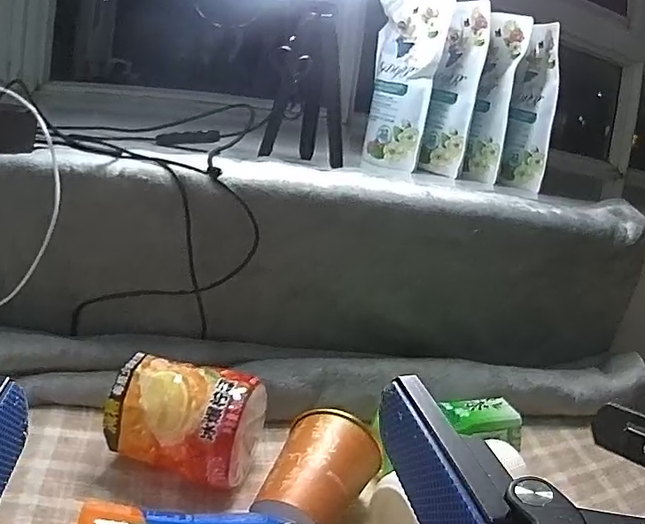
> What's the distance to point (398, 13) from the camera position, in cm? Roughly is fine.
around 62 cm
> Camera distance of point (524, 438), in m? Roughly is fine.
around 0.48 m
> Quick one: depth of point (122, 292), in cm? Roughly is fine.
around 42 cm
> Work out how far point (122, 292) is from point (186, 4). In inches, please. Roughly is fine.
around 34 in
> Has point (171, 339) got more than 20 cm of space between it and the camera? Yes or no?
yes
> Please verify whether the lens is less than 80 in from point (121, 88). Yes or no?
yes
